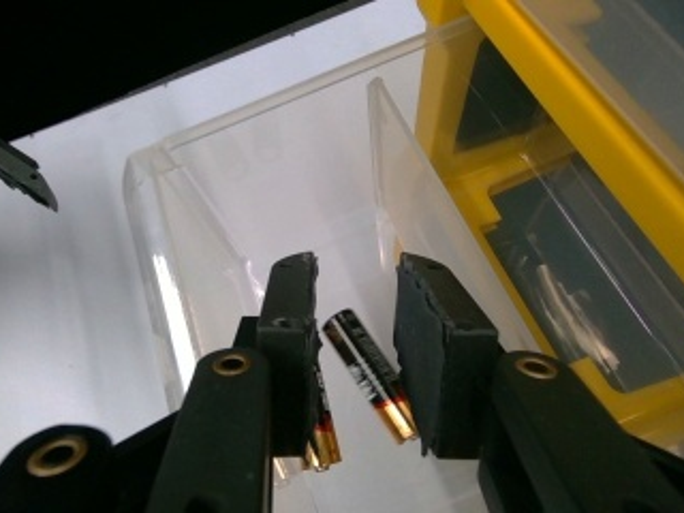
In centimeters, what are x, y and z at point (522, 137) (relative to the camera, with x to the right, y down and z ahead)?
(7.7, -5.1, 20.4)

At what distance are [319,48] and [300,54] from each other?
0.060ft

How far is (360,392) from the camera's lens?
0.29 metres

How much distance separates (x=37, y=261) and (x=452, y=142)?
0.32m

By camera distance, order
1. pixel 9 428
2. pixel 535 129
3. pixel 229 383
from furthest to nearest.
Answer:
pixel 9 428
pixel 535 129
pixel 229 383

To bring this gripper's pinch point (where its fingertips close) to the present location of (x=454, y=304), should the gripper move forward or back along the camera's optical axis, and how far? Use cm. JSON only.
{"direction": "back", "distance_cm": 2.9}

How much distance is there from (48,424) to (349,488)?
0.20 metres

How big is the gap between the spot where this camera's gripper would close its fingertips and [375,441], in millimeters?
191

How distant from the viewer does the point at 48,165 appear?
1.221ft

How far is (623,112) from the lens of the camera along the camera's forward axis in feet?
0.32

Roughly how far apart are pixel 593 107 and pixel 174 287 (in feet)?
0.33

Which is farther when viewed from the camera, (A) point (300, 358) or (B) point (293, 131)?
(B) point (293, 131)

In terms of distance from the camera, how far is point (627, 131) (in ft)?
0.32

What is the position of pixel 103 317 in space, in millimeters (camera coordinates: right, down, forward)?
(-168, 43, 314)

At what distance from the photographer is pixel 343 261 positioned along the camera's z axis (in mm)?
323

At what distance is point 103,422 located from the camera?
0.934 feet

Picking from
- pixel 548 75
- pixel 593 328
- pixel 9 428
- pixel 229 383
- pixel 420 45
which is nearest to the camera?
pixel 229 383

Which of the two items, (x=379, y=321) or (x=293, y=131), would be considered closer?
(x=293, y=131)

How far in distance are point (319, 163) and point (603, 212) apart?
11.3 centimetres

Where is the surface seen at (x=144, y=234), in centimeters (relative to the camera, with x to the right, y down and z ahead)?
(-5.1, -0.6, 11.6)

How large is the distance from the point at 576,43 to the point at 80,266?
0.34m

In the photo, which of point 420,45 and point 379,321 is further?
point 379,321

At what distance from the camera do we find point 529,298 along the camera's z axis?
0.19 meters

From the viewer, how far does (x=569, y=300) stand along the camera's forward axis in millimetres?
186

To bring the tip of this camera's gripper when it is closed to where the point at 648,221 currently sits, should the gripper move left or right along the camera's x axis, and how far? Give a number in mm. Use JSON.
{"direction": "right", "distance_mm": 60}

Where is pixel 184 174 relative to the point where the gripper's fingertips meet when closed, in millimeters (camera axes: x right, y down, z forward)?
(-49, -34, 27)

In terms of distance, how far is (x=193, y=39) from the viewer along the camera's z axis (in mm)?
491
